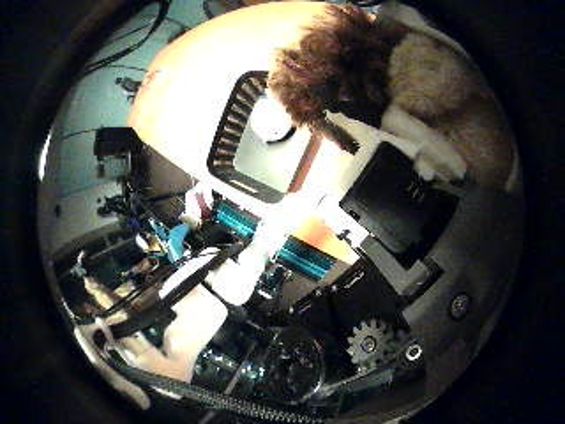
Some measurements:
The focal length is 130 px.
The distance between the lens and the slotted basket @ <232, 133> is forty-two centimetres.
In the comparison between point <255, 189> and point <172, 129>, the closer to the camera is point <255, 189>.
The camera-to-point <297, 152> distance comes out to forty-three centimetres.
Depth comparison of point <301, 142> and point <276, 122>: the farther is point <301, 142>.
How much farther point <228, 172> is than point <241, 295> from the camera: seventeen centimetres.
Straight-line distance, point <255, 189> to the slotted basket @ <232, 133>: twenty-three centimetres.
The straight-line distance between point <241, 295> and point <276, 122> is forty-eight centimetres.
